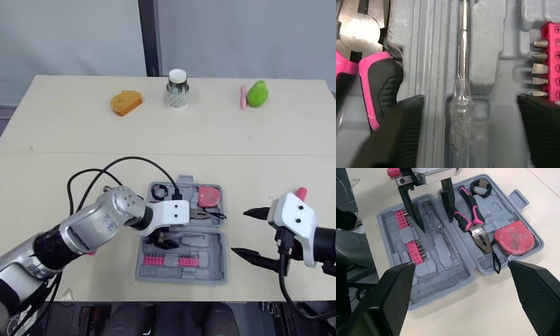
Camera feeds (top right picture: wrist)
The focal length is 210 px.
[request] Say how much deeper point <430, 63> sits than point <362, 146>. Give it in mm. Write numbers in words.
[reply] fifty millimetres
[request] How far is point <440, 167> from where the picture was taken? Give it in mm. Write numbers in words.
[reply] one hundred twelve millimetres
[request] Depth to point <342, 109>, please. Give it in mm. Write numbers in words.
[reply] one hundred nineteen millimetres
